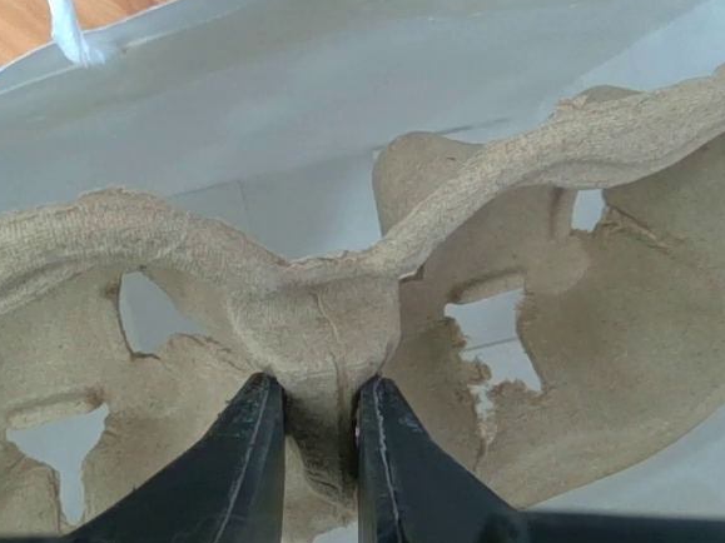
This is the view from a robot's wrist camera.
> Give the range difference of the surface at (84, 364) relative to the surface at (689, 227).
about -2.6 cm
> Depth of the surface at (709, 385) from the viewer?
about 17.7 cm
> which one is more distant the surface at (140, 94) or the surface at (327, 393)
the surface at (140, 94)
